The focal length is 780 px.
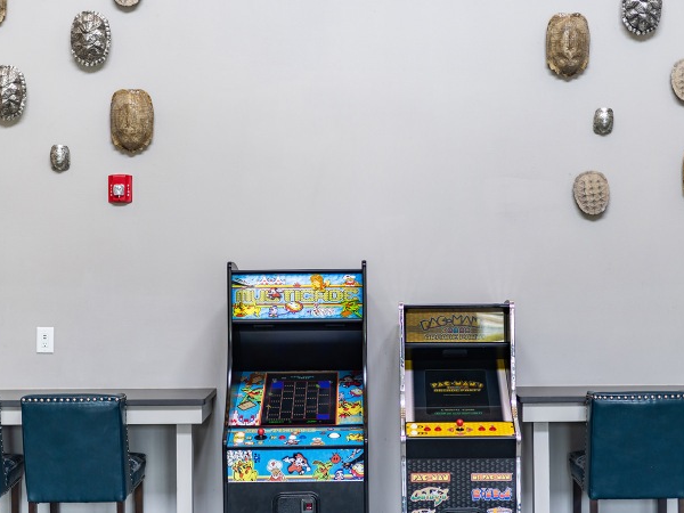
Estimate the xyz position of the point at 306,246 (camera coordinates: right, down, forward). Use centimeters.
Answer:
(-18, -5, 400)

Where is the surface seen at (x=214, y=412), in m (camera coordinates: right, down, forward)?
(-0.65, 0.80, 4.02)

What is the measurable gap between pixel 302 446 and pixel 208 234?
1269mm

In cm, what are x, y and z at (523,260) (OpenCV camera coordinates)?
(93, 2, 394)

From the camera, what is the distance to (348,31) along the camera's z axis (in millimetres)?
3990

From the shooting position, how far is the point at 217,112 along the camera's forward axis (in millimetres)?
4014

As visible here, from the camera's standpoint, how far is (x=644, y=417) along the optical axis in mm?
3287

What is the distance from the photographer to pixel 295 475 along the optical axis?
3.32 meters

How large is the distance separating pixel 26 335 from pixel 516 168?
2.64 m

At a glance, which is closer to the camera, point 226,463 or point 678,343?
point 226,463

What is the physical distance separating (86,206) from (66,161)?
25 cm

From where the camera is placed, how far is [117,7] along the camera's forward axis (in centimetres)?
403

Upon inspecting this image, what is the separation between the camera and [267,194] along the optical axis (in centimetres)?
400

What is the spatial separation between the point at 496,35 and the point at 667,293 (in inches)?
62.1

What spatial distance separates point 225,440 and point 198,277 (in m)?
1.00

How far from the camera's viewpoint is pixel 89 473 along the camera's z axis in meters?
3.38

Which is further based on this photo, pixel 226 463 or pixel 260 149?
pixel 260 149

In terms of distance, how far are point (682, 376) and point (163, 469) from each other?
268 cm

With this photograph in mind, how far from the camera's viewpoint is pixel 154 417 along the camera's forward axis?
3596 millimetres

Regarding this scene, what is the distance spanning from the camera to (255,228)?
4.01 meters
